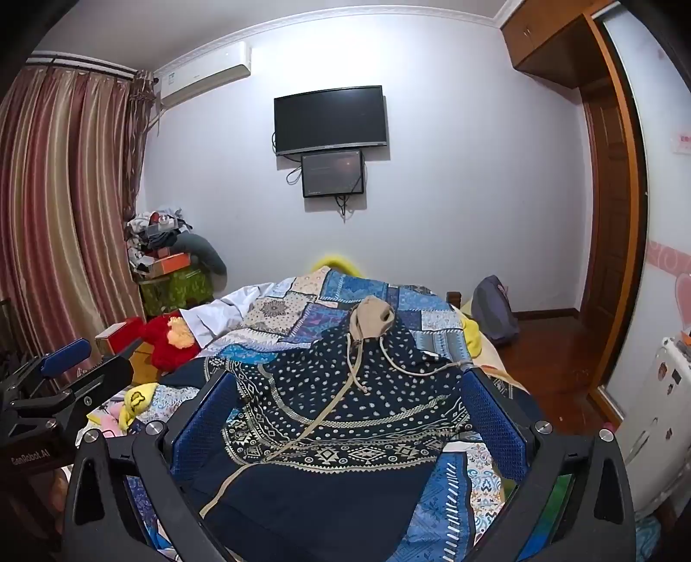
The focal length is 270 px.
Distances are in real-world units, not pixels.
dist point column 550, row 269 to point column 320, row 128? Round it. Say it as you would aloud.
two hundred one centimetres
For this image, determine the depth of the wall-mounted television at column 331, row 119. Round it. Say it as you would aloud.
one hundred forty-five centimetres
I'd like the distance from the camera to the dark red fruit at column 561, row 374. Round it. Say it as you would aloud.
no dark red fruit in this image
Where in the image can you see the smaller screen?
column 333, row 173
